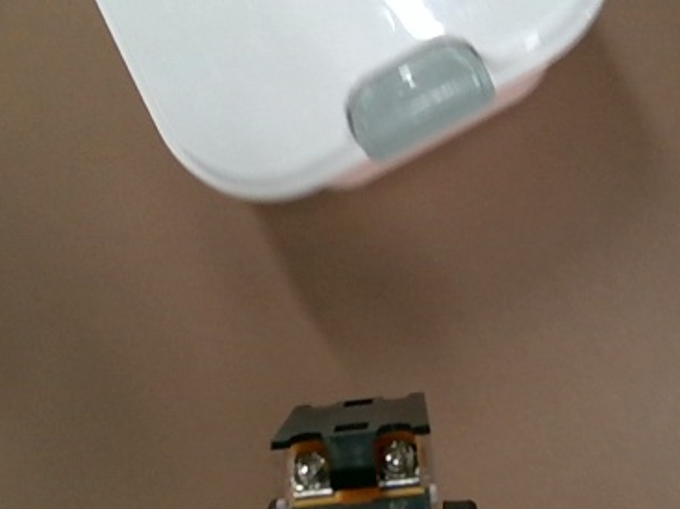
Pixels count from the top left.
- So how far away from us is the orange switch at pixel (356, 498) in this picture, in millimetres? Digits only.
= 125
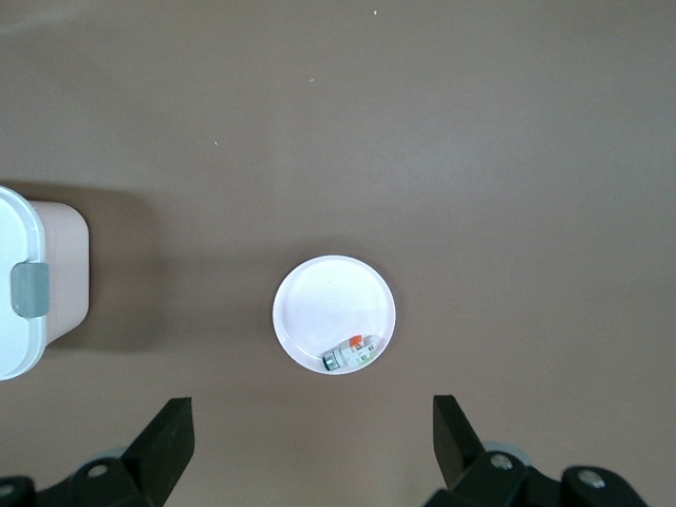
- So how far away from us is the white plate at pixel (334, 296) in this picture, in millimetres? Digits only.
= 626
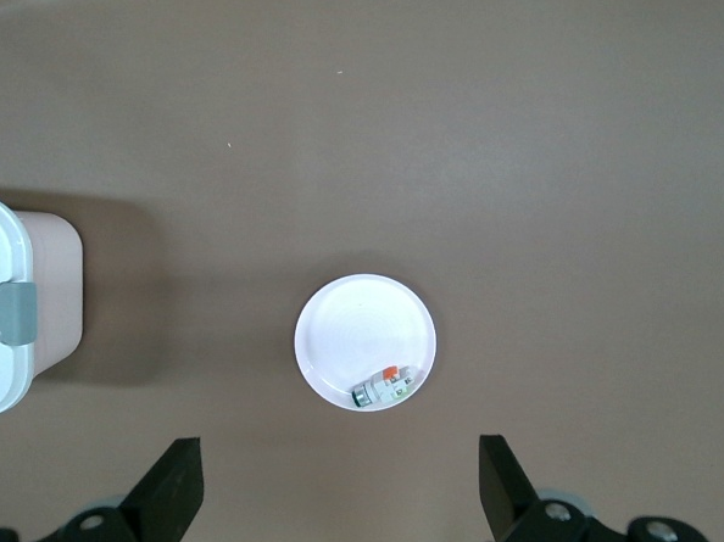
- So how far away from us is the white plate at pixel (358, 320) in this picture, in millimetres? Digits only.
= 627
